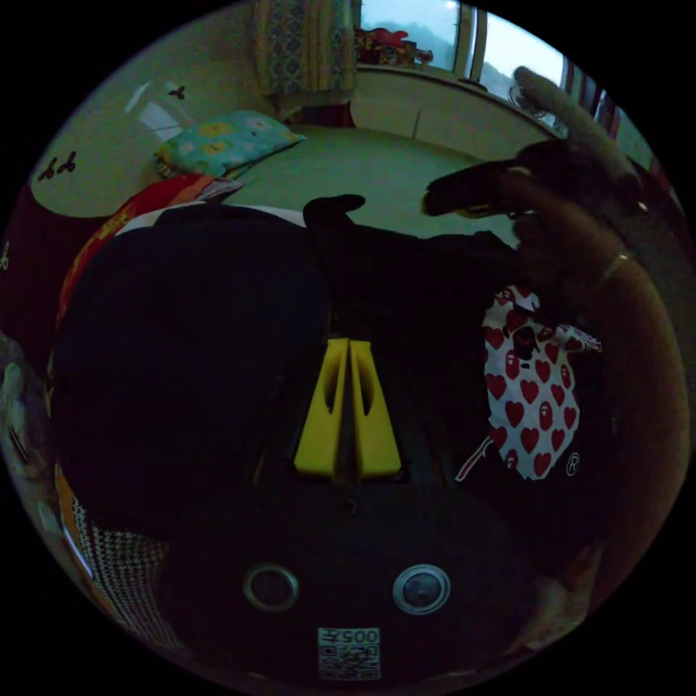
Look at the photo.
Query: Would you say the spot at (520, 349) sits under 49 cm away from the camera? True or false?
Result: True
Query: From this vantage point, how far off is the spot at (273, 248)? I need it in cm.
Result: 17.0
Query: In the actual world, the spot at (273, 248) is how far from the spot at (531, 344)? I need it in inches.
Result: 18.6
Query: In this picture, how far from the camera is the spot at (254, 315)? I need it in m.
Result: 0.160
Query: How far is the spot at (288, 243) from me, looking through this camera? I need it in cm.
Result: 17.7
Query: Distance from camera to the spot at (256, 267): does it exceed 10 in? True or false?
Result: False
